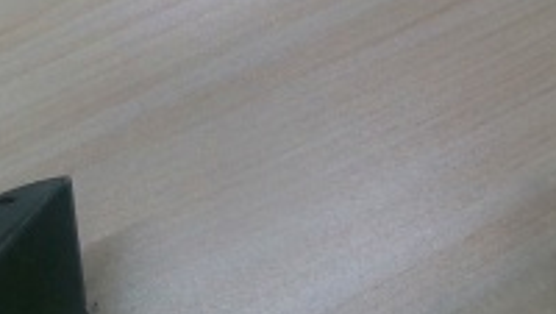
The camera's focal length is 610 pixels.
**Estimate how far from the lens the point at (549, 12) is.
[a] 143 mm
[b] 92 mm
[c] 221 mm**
a

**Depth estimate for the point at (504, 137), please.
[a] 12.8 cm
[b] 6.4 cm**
a

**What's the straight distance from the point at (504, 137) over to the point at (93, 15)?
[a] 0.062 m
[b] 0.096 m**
b

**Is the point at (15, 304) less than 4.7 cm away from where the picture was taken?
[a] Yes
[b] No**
b

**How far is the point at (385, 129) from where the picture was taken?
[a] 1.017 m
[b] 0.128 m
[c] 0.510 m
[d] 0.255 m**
b

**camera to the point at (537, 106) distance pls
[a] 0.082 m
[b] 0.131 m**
b

